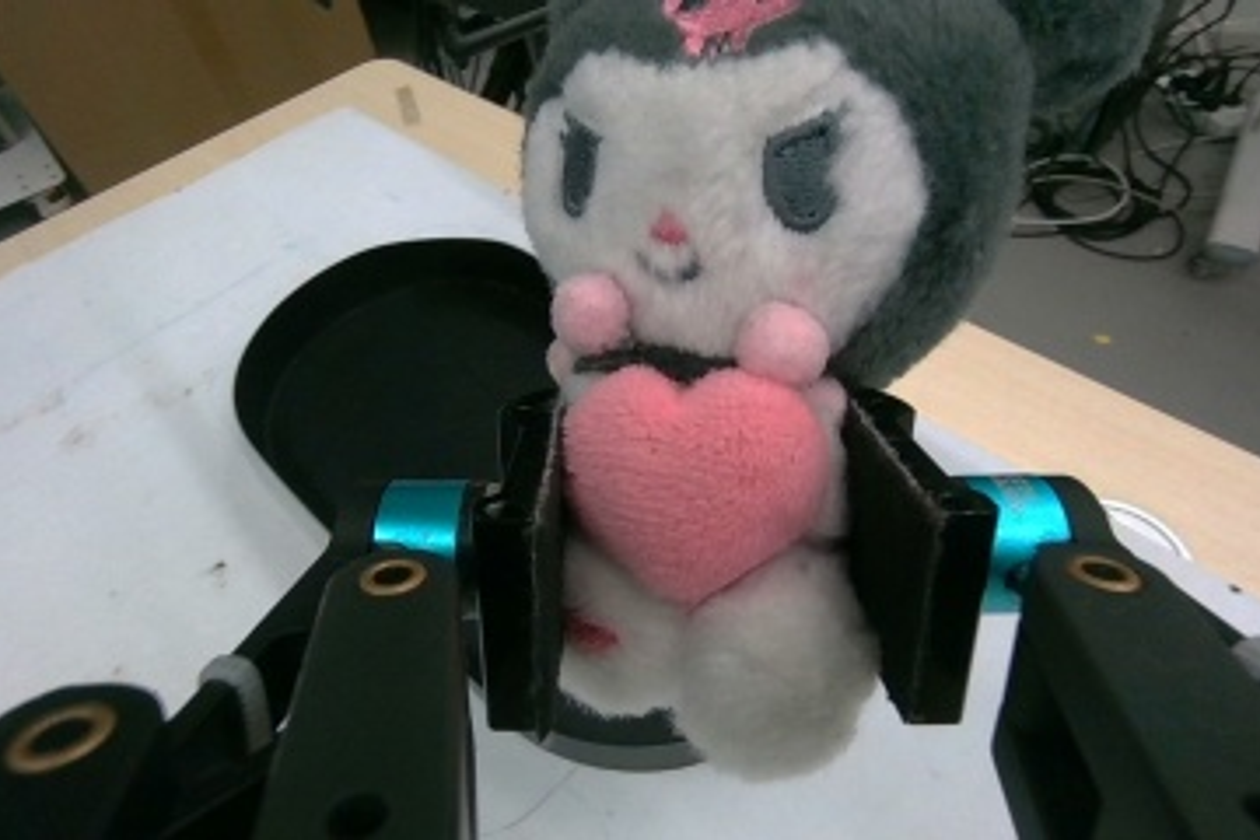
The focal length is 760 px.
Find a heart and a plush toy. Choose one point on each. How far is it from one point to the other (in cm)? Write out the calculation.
Heart: at (698, 463), depth ≈ 8.4 cm
Plush toy: at (775, 141), depth ≈ 8.3 cm
Gap across the image ≈ 3.6 cm
Depth gap = 8.4 - 8.3 = 0.1 cm
Distance = √(gap across the image² + depth gap²) = √(3.6² + 0.1²) = 3.6 cm
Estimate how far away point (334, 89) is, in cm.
62.3
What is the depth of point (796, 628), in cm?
8.6
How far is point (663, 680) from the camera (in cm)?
9.0
